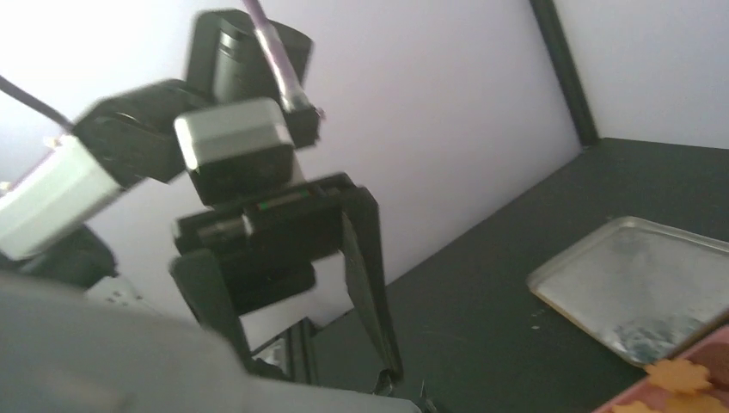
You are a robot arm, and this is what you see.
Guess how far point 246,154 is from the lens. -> 149 millimetres
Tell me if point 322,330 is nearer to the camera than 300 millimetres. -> no
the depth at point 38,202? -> 306 millimetres
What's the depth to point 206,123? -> 146 millimetres
